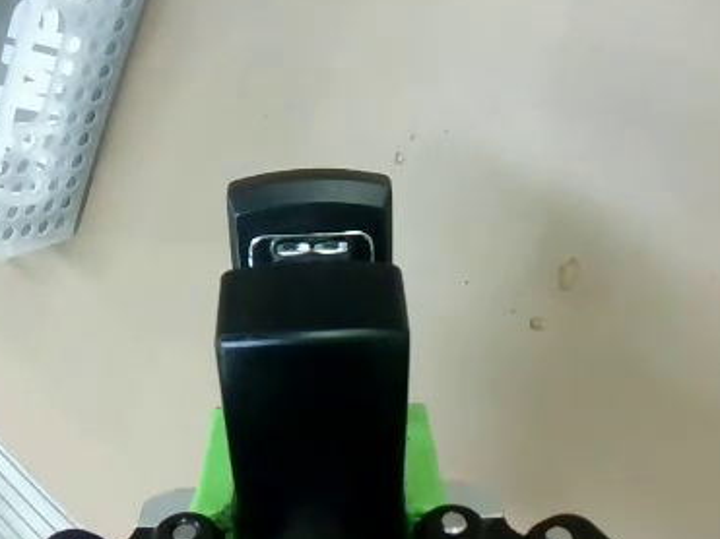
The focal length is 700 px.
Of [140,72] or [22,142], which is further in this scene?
[140,72]

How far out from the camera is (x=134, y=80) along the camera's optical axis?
32.1 cm

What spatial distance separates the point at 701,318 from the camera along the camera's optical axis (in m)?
0.231

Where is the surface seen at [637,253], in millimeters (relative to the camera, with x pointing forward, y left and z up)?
(238, -99, 5)

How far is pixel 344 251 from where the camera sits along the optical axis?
0.130m

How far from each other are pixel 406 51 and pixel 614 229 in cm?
10.3

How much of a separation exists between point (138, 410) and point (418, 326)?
0.167 metres

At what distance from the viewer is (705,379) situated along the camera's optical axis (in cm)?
23.3

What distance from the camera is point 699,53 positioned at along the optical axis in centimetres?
21.6

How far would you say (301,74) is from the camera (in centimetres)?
28.3

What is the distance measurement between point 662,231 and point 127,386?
10.70 inches

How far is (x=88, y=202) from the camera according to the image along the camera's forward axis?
1.142 feet

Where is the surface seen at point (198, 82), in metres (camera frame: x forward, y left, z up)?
(0.306, 0.073, 0.085)

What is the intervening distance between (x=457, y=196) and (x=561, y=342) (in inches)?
2.65

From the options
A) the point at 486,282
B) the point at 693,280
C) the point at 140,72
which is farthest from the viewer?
the point at 140,72

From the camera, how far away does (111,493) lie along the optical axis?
377 mm

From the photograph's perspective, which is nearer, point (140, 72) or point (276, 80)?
point (276, 80)

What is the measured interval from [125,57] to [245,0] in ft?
0.242

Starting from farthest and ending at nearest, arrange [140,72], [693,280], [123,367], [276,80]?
[123,367] → [140,72] → [276,80] → [693,280]

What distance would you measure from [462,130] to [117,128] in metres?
0.177

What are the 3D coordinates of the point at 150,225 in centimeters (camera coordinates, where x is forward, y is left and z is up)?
(33.1, 10.2, 2.1)

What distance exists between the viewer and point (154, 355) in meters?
0.343

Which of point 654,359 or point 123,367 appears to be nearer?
point 654,359
